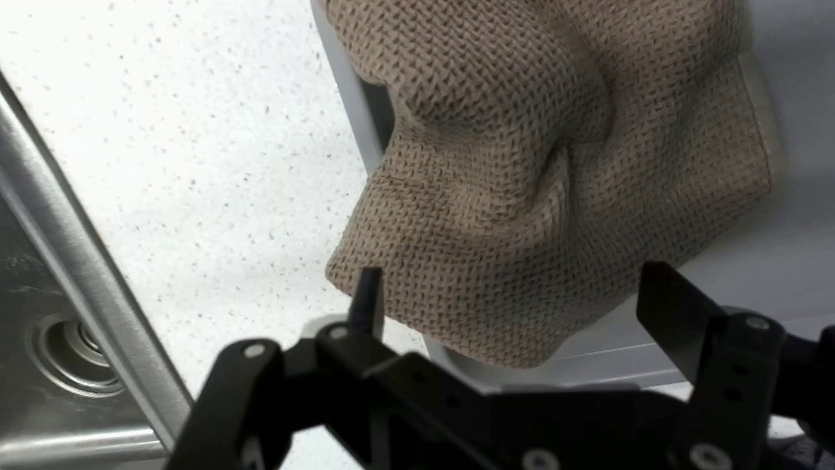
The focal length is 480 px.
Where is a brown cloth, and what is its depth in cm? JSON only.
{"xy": [522, 196], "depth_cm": 20.1}
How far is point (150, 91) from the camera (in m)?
0.250
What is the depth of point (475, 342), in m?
0.232
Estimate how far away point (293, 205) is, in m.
0.275
